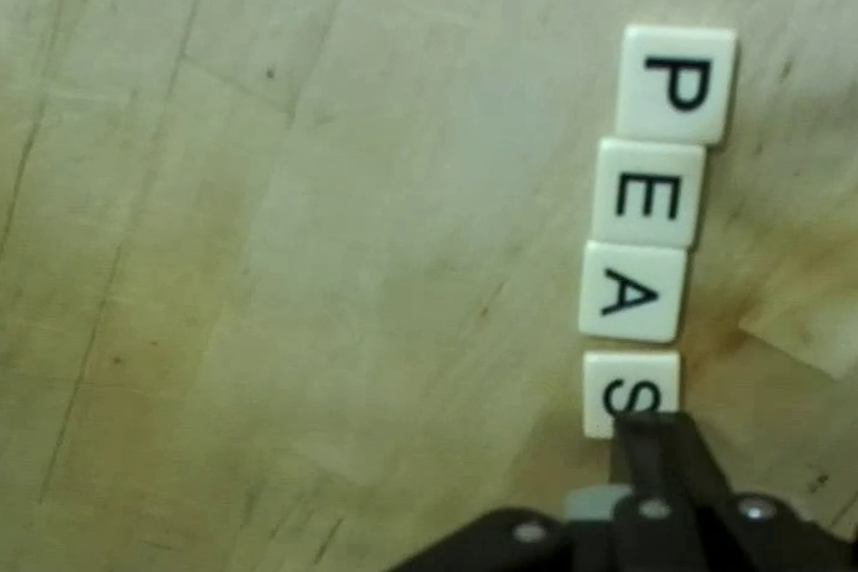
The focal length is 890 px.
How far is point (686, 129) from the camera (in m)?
0.156
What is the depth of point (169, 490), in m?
0.209
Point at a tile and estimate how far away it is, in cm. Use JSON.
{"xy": [646, 171], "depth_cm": 16.0}
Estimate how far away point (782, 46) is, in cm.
15.1
